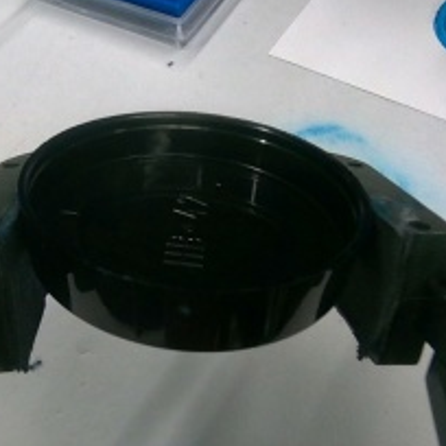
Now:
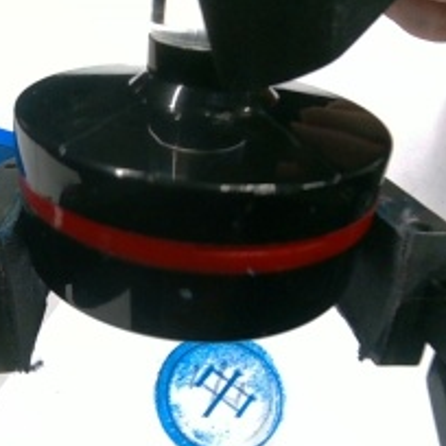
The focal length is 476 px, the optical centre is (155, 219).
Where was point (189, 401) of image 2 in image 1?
out of view
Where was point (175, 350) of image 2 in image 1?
out of view
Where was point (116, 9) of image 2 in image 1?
out of view
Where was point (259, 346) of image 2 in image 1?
out of view
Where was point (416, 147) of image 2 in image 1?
out of view
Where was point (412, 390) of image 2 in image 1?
out of view
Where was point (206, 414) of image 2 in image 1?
out of view
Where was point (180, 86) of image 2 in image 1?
out of view
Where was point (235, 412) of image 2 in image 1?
out of view
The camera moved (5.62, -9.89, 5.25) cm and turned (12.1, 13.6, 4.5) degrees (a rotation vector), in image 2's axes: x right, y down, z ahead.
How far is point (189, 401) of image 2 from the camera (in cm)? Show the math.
Match in image 1: out of view, so can't triangulate
Depth ≈ 16.1 cm
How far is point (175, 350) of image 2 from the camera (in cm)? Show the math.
Match in image 1: out of view, so can't triangulate
Depth ≈ 17.2 cm
